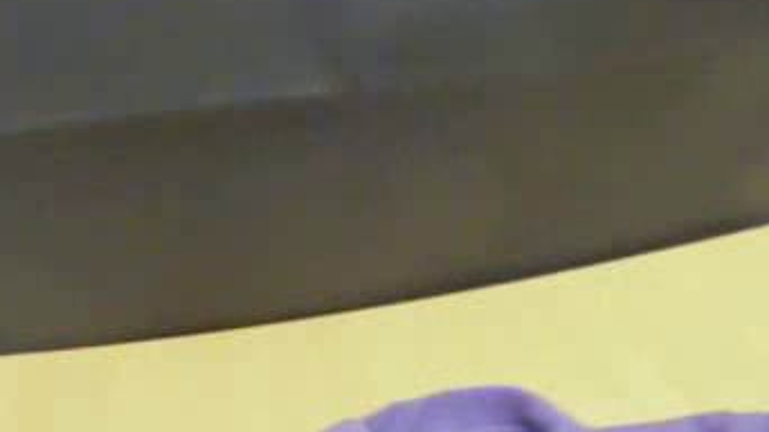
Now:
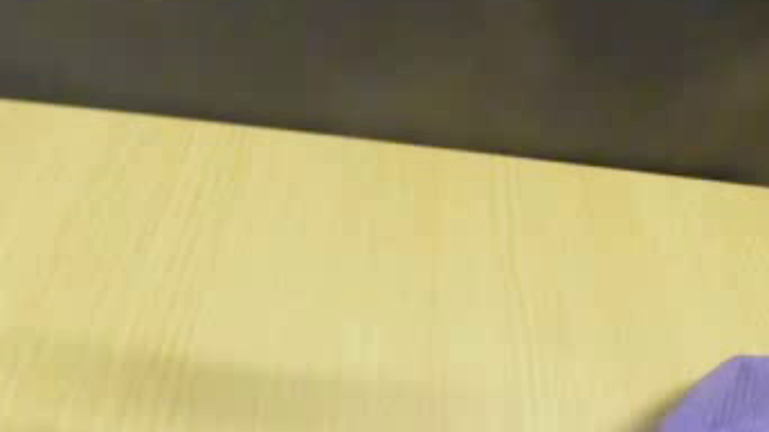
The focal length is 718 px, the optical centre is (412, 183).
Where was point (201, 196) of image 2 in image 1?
[88, 389]
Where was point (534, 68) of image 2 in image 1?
[261, 263]
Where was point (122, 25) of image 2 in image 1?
[14, 296]
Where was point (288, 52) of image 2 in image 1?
[115, 292]
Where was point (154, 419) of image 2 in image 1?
out of view
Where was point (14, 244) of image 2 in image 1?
out of view
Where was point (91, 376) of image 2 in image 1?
out of view
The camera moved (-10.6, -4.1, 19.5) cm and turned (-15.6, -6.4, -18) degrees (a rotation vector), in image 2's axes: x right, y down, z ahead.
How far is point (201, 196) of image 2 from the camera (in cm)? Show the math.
In image 1: (88, 389)
Lens distortion: too large to triangulate
Estimated depth ~ 30.9 cm
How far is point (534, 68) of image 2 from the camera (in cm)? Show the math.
In image 1: (261, 263)
Lens distortion: too large to triangulate
Estimated depth ~ 33.5 cm
